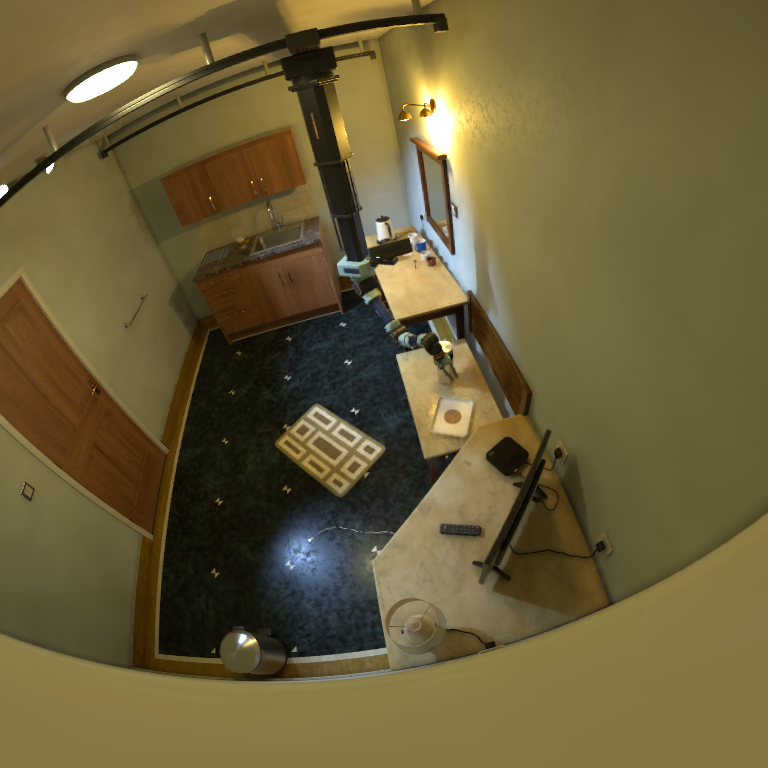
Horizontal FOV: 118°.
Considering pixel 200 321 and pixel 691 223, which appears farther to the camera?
pixel 200 321

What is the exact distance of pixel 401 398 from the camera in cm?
291.5

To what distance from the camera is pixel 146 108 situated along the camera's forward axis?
2043mm

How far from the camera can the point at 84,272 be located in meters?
2.165

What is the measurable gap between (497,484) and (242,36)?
7.807 feet

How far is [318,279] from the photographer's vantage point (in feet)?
11.396

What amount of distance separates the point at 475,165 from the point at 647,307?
1181 millimetres

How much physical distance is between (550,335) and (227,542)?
2.381m

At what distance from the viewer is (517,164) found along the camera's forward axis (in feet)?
3.700

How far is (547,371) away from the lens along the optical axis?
1.427m

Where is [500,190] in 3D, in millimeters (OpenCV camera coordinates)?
(485, -806, 1355)

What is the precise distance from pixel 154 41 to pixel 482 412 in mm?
2296

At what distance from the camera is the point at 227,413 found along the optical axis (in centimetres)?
314.7

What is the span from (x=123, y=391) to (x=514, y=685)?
325.0cm

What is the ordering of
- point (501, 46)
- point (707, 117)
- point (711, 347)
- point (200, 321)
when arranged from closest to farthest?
point (707, 117), point (711, 347), point (501, 46), point (200, 321)

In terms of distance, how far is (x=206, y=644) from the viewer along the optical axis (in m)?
1.795

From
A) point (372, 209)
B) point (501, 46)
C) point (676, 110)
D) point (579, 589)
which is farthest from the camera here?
point (372, 209)

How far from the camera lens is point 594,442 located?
3.725 feet

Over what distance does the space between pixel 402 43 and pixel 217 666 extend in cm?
423.6

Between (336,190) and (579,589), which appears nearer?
(579,589)

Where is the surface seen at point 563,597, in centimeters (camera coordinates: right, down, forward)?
(69.2, 82.3, 115.6)

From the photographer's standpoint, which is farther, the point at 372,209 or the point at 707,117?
the point at 372,209

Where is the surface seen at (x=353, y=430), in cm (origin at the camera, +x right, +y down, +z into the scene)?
(-22.9, 34.9, 277.5)
